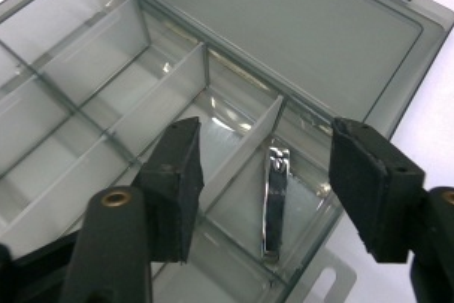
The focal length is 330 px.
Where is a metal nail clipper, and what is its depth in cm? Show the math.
Position in the image: (277, 203)
Edge pixels: (268, 260), (279, 148)
Apparent span = sqrt((279 - 268)**2 + (260 - 148)**2) = 113 px
True span ~ 5.7 cm
Depth = focal length * true span / apparent span = 330 * 5.7 / 113 = 16.6 cm
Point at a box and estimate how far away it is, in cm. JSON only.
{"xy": [73, 115], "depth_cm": 18.5}
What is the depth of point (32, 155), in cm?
17.5
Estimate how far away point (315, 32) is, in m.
0.211
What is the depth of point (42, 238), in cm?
14.5
